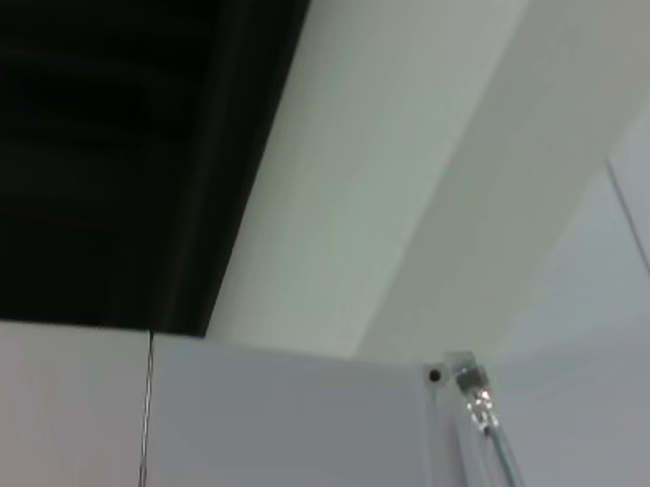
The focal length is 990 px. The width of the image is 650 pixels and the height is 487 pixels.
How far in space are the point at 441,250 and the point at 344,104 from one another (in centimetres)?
85.8

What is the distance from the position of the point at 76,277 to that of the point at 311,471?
10.038 ft

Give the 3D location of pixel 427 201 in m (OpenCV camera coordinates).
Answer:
(0.185, -0.076, 1.803)

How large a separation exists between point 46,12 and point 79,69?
22.2 centimetres

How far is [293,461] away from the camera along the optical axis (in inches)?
41.31

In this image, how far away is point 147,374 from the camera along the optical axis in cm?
107.5

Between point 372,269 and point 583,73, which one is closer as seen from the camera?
point 583,73

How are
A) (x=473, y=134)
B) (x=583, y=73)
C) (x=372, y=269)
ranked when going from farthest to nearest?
(x=372, y=269), (x=473, y=134), (x=583, y=73)

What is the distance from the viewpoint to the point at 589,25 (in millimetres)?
1335

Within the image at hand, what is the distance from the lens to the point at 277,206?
3025 millimetres

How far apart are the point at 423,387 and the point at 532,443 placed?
217 millimetres

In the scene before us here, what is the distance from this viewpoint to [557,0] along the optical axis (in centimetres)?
143.6

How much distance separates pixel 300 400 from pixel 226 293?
8.332 feet

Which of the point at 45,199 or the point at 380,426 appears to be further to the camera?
the point at 45,199

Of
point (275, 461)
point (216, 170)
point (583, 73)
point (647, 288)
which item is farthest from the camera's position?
point (216, 170)

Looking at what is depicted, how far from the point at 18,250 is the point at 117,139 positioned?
2.307ft

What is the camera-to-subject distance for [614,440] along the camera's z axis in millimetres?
830

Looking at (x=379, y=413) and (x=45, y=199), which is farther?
(x=45, y=199)

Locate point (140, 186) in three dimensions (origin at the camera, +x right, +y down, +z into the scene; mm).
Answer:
(-668, -206, 3615)

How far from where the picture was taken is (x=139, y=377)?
1067mm

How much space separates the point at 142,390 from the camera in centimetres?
105.7

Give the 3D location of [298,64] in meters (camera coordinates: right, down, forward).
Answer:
(-0.081, -0.548, 3.046)

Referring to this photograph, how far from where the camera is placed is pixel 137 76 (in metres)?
3.303
